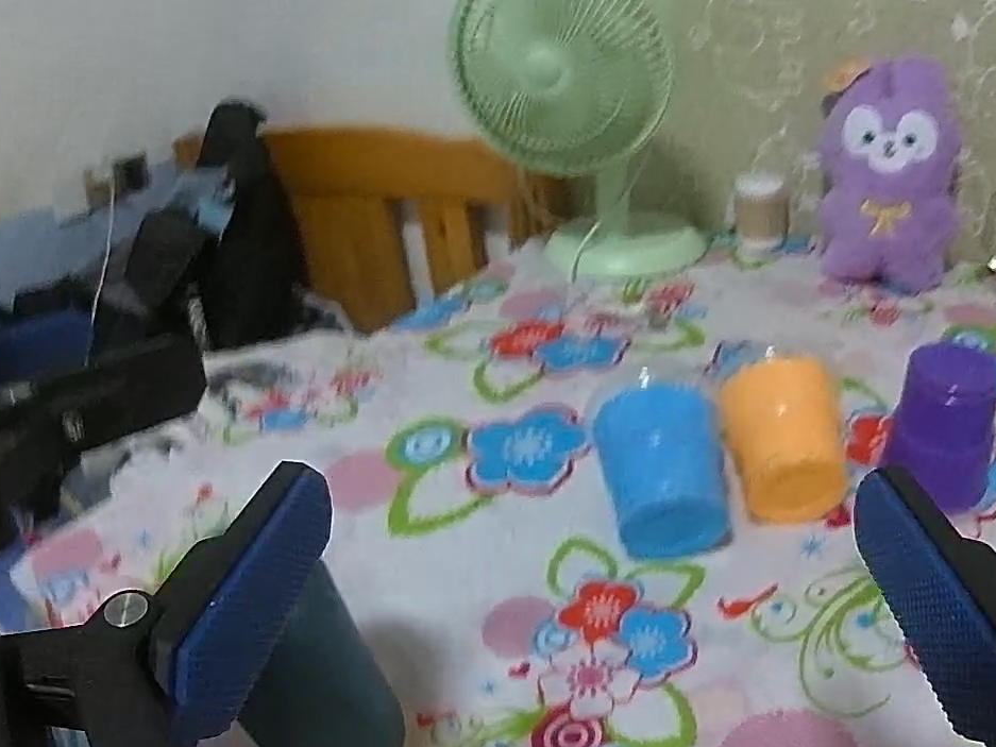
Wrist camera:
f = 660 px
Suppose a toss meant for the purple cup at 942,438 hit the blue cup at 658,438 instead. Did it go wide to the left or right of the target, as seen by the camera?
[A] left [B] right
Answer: [A] left
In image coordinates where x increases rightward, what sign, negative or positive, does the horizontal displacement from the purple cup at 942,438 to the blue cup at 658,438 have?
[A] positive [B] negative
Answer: [B] negative
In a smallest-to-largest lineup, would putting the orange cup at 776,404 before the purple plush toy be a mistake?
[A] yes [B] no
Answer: [B] no
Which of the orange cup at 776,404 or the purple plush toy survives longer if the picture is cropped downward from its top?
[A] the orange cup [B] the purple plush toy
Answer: [A] the orange cup
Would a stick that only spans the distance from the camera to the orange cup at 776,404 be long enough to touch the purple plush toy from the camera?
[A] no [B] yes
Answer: [A] no
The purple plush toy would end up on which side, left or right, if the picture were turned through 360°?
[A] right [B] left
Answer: [A] right
